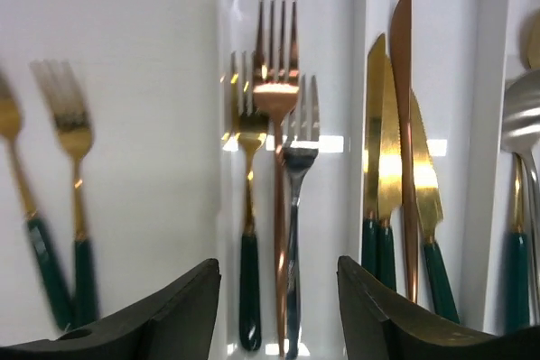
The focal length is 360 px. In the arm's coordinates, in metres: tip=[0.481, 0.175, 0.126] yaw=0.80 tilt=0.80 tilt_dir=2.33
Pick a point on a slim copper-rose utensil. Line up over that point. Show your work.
Slim copper-rose utensil: at (400, 49)
Where the gripper would land: (279, 238)
Gap right in the image ≈ 0.079 m
Gap up in the image ≈ 0.120 m
Image right, in the arm's axes = (cos(yaw), sin(yaw)) = (cos(0.80), sin(0.80)) = (0.697, 0.717)
Image up, in the arm's axes = (-sin(yaw), cos(yaw)) = (-0.717, 0.697)
Move = gap right · image right + gap up · image up = 0.079 · (0.697, 0.717) + 0.120 · (-0.717, 0.697) = (-0.031, 0.140) m
Goal = tip + move = (0.481, 0.175) + (-0.031, 0.140) = (0.450, 0.315) m
Distance to move = √((-0.031)² + 0.140²) = 0.143 m
Lined up before the move (within 0.02 m)? 0.143 ≥ 0.02, so no
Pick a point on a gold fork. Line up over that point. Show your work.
Gold fork: at (55, 77)
Where the gripper would land: (279, 238)
Gap right in the image ≈ -0.139 m
Gap up in the image ≈ 0.106 m
Image right, in the arm's axes = (cos(yaw), sin(yaw)) = (cos(0.80), sin(0.80)) = (0.697, 0.717)
Image up, in the arm's axes = (-sin(yaw), cos(yaw)) = (-0.717, 0.697)
Move = gap right · image right + gap up · image up = -0.139 · (0.697, 0.717) + 0.106 · (-0.717, 0.697) = (-0.173, -0.026) m
Goal = tip + move = (0.481, 0.175) + (-0.173, -0.026) = (0.308, 0.149) m
Distance to move = √((-0.173)² + (-0.026)²) = 0.175 m
Lined up before the move (within 0.02 m)? 0.175 ≥ 0.02, so no
